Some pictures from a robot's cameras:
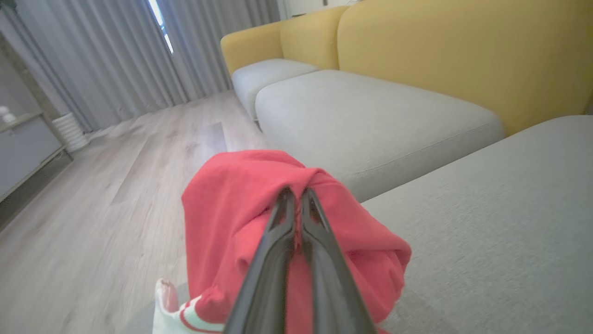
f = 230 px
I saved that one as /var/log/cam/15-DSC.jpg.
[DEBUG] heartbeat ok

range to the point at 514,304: 0.217 m
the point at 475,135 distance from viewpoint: 0.591 m
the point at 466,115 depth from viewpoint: 0.628 m
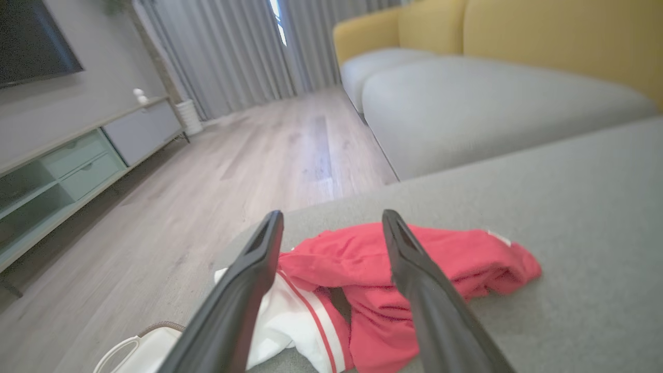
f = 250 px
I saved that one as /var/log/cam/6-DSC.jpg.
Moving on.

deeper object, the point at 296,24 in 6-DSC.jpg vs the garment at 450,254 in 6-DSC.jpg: the point at 296,24 in 6-DSC.jpg
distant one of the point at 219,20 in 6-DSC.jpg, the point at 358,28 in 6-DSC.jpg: the point at 219,20 in 6-DSC.jpg
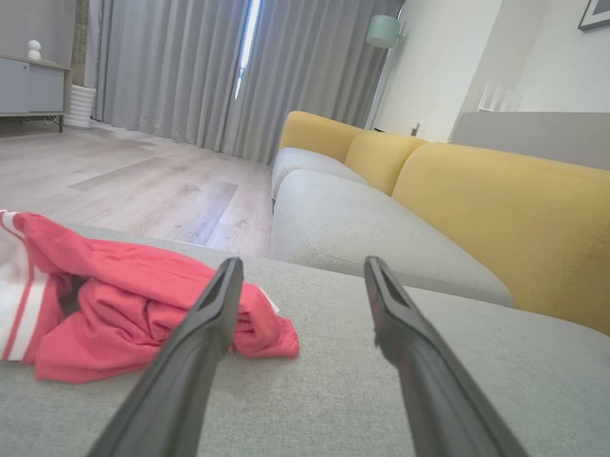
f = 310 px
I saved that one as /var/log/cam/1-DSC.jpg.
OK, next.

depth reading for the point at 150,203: 1.556 m
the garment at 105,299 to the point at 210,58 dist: 3.719 m
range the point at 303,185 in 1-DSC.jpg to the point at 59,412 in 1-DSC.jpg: 1.114 m
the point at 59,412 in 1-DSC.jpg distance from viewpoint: 0.171 m
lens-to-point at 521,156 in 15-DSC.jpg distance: 0.406 m
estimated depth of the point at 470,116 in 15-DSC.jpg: 0.620 m
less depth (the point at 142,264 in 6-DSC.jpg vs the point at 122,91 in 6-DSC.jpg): the point at 142,264 in 6-DSC.jpg
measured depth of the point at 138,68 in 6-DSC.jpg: 2.556 m
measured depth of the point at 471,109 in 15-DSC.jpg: 0.655 m
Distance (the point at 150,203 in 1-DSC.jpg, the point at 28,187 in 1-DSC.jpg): 0.503 m
